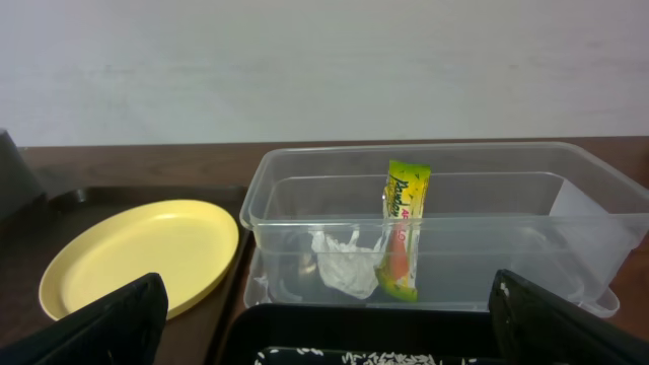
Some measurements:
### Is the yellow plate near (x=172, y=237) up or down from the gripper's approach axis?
Down

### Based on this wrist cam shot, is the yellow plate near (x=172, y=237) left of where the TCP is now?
Yes

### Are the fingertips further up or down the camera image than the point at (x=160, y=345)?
Up

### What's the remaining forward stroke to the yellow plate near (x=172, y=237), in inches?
Approximately 9.7 in

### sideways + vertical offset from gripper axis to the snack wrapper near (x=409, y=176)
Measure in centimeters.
Right: 8.5 cm, down: 6.1 cm

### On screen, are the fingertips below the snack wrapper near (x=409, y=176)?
Yes

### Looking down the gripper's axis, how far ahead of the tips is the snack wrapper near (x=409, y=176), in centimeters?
Approximately 22.8 cm

